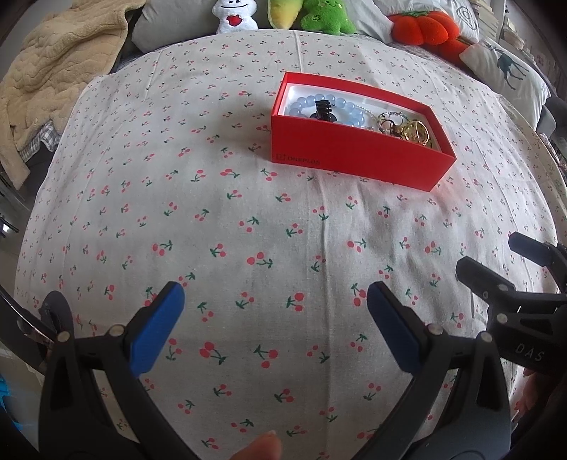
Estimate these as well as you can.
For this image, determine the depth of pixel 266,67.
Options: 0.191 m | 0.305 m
0.305 m
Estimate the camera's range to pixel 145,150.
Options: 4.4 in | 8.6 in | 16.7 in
8.6 in
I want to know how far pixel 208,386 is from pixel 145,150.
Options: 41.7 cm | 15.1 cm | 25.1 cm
25.1 cm
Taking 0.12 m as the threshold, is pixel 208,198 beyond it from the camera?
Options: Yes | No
Yes
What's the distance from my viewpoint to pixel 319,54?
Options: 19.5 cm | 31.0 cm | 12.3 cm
31.0 cm
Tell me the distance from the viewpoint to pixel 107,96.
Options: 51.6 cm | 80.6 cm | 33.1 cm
33.1 cm
